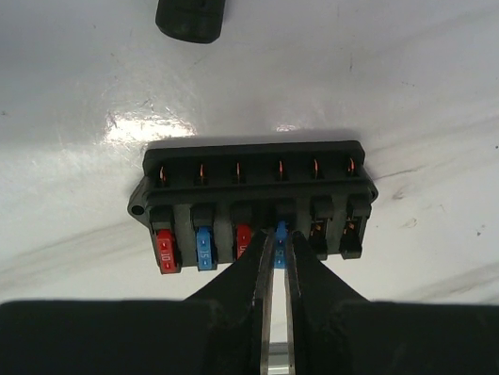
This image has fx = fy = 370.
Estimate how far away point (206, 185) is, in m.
0.147
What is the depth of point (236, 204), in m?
0.144
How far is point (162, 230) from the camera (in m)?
0.140
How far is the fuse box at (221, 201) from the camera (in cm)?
16.1
